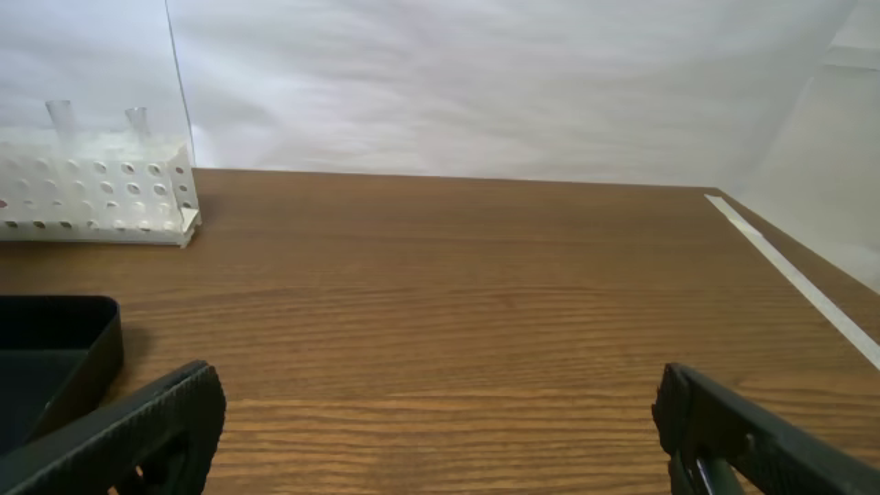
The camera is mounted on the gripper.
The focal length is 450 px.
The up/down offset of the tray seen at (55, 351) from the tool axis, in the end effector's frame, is 0.136 m down.
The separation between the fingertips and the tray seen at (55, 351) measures 0.344 m.
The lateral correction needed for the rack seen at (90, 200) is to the left.
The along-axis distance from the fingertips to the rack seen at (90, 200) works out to 0.302 m.
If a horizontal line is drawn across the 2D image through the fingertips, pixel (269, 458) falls below it.
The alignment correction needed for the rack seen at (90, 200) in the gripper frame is 0.323 m to the left and 0.078 m down.
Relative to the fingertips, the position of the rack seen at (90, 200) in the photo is higher.
